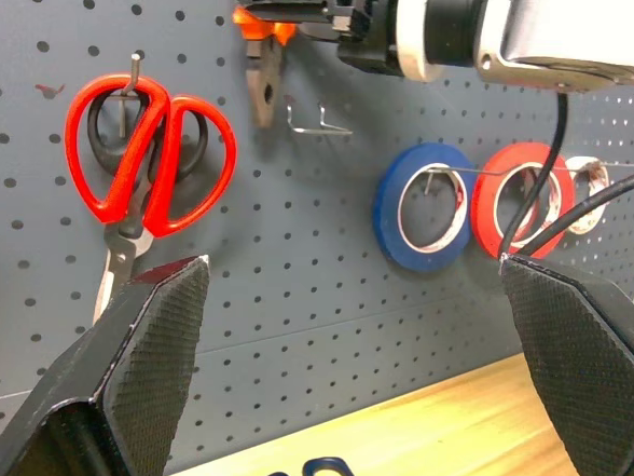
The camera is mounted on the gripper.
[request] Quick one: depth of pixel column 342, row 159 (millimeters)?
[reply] I'd say 324 millimeters.
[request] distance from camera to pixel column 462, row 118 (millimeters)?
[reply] About 370 millimeters.
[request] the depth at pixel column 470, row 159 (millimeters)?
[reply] About 387 millimeters from the camera.
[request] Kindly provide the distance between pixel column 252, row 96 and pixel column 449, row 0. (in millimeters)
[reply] That's roughly 123 millimeters.
